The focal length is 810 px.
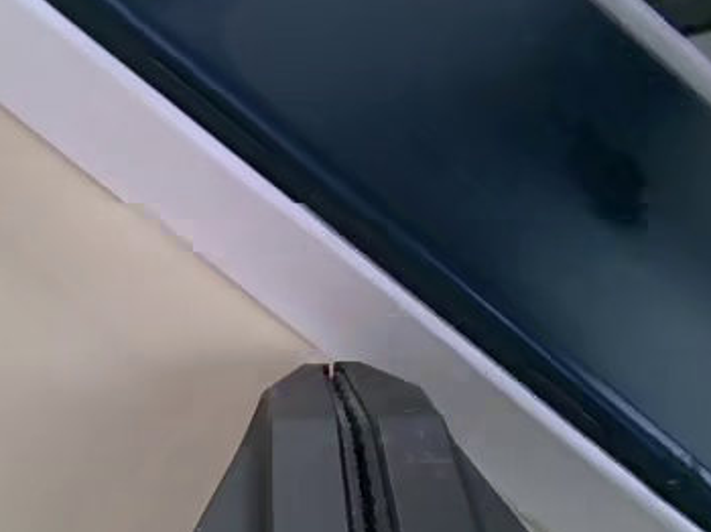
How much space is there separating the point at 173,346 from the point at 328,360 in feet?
0.076

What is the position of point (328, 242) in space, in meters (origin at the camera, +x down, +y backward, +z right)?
(-0.003, -0.099, -0.003)

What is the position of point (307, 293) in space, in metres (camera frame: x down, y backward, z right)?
(0.004, -0.105, -0.006)

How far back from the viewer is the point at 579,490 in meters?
0.103

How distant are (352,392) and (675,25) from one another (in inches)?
4.54

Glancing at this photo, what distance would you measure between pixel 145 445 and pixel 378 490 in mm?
34

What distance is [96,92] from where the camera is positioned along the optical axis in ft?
0.312

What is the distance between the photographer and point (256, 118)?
0.101m

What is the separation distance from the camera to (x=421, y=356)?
101 millimetres

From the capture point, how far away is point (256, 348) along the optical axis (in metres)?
0.108

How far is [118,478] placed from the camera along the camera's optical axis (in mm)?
88

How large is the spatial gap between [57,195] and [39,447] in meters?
0.034

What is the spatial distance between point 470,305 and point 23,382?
0.180 feet

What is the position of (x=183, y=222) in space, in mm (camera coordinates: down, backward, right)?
(-6, -105, -23)

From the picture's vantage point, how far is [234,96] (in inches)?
3.95

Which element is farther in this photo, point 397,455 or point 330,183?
point 330,183

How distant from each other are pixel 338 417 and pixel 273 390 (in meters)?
0.012

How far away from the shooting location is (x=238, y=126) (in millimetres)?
100

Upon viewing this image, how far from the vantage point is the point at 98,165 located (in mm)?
104

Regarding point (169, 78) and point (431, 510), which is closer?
point (431, 510)

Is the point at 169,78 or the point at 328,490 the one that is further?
the point at 169,78
